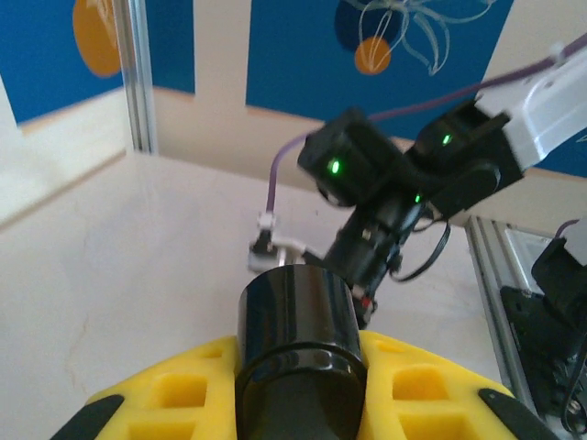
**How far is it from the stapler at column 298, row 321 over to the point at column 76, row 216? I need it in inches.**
~24.0 inches

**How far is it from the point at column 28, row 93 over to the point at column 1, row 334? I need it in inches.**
~14.0 inches

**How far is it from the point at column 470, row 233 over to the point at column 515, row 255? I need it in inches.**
~3.6 inches

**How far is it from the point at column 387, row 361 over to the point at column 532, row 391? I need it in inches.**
~17.7 inches

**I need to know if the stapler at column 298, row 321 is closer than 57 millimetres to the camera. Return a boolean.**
false

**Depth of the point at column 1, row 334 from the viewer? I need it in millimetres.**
~391 millimetres

